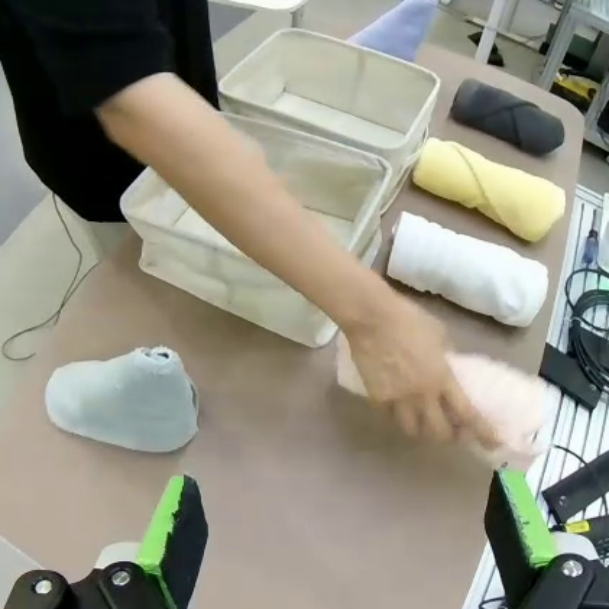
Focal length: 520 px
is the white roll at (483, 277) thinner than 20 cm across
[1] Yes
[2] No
[1] Yes
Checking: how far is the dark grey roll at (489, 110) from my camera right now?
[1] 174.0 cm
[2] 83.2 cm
[2] 83.2 cm
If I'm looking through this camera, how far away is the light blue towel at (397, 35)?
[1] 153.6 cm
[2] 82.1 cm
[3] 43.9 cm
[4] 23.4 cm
[2] 82.1 cm
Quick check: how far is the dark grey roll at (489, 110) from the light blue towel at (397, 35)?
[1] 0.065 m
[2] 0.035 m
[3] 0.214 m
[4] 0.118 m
[3] 0.214 m
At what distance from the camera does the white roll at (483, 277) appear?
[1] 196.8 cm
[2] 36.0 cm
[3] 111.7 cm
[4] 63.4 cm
[4] 63.4 cm
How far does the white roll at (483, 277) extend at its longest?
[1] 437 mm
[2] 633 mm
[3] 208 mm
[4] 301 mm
[3] 208 mm
